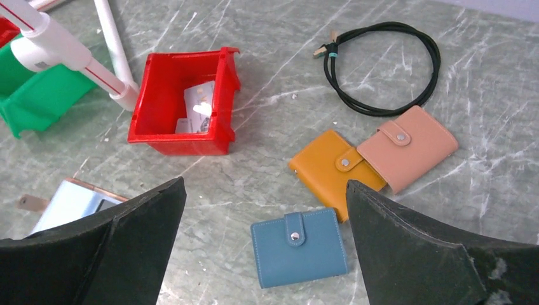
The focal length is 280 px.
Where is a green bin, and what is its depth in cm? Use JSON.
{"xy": [40, 94], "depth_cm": 43.4}
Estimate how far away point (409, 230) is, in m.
0.079
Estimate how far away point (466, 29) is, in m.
0.421
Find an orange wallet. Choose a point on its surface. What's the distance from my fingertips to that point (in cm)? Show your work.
Where the fingertips would meet: at (263, 185), depth ≈ 14.9 cm
Orange wallet: at (328, 163), depth ≈ 35.8 cm
Ahead = object depth − fingertip depth = 35.8 − 14.9 = 20.9 cm
Right of the fingertips ≈ 7.6 cm
Down from the fingertips ≈ -0.3 cm
Straight-line distance = √(ahead² + right² + down²) = √(20.9² + 7.6² + (-0.3)²) = 22.2 cm
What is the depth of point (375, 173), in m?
0.347
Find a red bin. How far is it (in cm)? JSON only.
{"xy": [177, 71], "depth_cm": 45.6}
